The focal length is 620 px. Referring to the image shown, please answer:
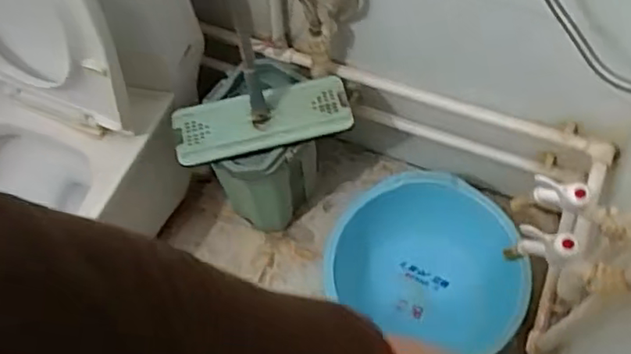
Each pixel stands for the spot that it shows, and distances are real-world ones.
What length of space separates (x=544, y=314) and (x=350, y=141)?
64.4cm

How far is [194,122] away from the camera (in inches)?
45.26

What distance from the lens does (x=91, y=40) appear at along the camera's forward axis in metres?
0.957

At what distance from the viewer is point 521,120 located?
3.896ft

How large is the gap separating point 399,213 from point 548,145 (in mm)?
330

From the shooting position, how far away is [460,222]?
1.263 meters

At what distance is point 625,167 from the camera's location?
1.131 m

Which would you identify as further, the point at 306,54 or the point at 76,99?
the point at 306,54

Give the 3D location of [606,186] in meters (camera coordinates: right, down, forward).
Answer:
(0.552, 0.019, 1.171)

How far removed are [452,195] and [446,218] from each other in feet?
0.165

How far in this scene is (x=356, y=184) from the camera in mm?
1536

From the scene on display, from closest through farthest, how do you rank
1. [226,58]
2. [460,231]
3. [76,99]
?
[76,99]
[460,231]
[226,58]

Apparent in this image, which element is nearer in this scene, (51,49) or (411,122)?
(51,49)

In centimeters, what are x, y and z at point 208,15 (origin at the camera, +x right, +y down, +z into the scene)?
(-22.8, -34.6, 131.9)

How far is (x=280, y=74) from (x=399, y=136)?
0.416 m

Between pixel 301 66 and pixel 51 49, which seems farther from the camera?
pixel 301 66

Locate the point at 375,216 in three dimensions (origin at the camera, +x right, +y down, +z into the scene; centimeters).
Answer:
(13.0, 8.6, 134.3)

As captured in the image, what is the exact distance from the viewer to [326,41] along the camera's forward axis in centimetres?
120.4

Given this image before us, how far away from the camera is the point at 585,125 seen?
3.710ft

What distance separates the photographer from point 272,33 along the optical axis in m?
1.289

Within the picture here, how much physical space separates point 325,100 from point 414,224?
34.4cm

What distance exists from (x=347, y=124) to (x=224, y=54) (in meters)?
0.430

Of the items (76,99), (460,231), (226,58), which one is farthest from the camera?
(226,58)
